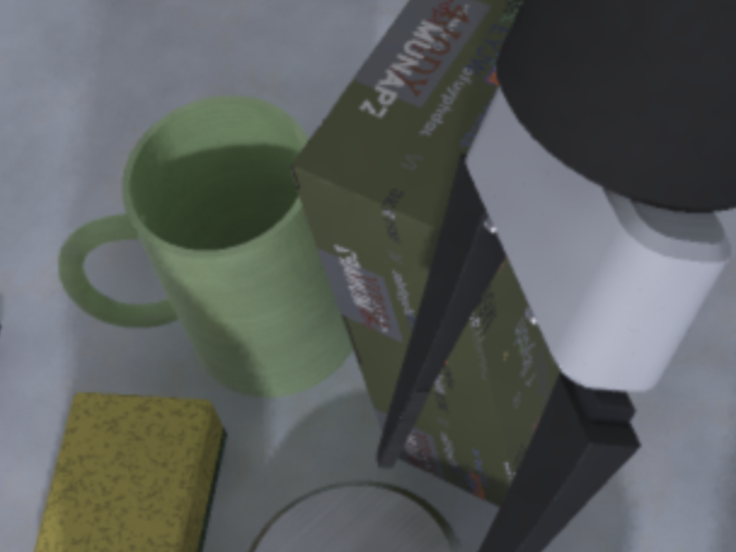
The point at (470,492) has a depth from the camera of 790 mm.
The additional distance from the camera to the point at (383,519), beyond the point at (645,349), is 300 mm.
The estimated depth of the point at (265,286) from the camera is 758 mm.
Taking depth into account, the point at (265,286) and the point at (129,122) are 183 mm apart.
